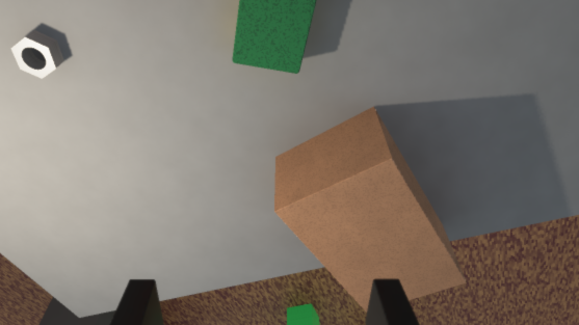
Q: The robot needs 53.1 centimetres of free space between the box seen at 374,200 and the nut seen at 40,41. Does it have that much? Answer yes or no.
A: No.
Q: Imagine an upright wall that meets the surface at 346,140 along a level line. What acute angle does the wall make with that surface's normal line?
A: 90°.
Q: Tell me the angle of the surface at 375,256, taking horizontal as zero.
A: 0°.
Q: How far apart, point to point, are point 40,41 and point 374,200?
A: 37.5 centimetres.
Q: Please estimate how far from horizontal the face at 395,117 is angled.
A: 0°.
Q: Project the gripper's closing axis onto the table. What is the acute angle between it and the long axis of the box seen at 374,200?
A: 56°.
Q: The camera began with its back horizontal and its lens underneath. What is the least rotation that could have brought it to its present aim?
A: 38°.
